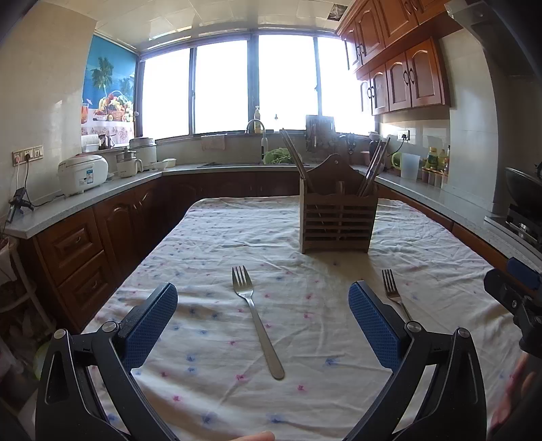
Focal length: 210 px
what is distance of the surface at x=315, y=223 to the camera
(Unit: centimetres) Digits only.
37.4

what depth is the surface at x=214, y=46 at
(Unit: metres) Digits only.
1.643

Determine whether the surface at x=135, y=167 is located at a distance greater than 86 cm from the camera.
yes

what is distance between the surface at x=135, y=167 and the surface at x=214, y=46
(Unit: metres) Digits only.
1.605

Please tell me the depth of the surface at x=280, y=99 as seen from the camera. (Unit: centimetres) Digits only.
183.5

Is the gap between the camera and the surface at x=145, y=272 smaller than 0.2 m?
no

